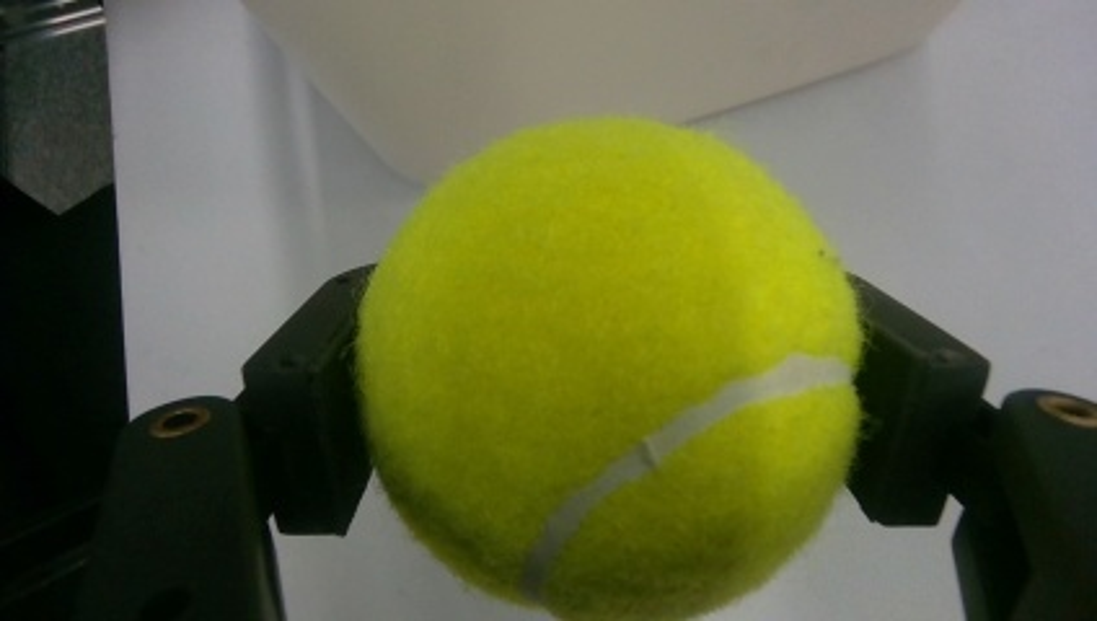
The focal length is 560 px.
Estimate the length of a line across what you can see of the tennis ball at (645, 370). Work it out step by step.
True size ≈ 6.2 cm
Endpoints: (358, 370), (855, 370)
Apparent size = 855 − 358 = 497 px
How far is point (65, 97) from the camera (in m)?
1.10
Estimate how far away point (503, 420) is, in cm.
6.0
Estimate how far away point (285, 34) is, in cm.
13.7
